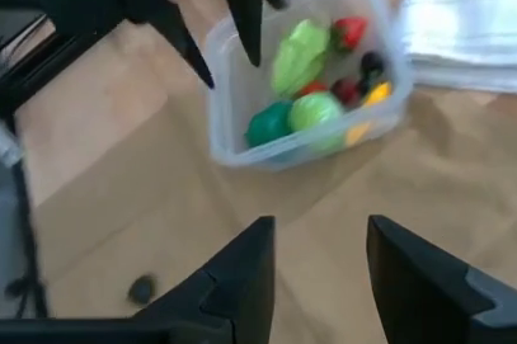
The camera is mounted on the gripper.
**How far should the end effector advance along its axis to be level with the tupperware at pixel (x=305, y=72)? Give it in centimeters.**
29.6 cm

